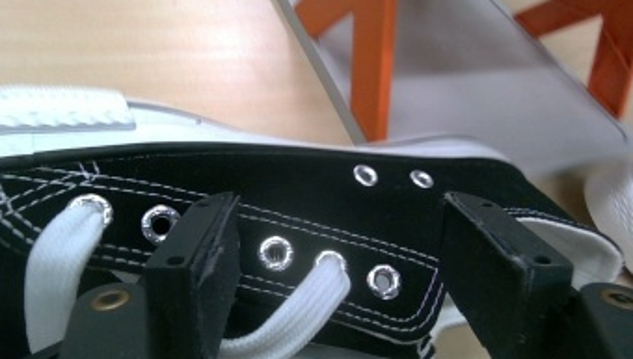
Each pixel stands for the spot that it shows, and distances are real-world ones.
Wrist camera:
From the point at (155, 226) to the point at (334, 279) it is 5 centimeters.
Comparing how far the point at (188, 346) and the point at (66, 253) are from the camera, the farther is the point at (66, 253).
Between the point at (95, 146) and the point at (427, 75), the distance is 25 centimeters.
The photo places the point at (334, 279) at a depth of 10 centimeters.
The straight-line distance between the point at (188, 346) and the point at (34, 138) is 8 centimeters.
The distance from the camera to the point at (427, 75) minus the distance to the point at (95, 146) comes out to 20 centimeters.
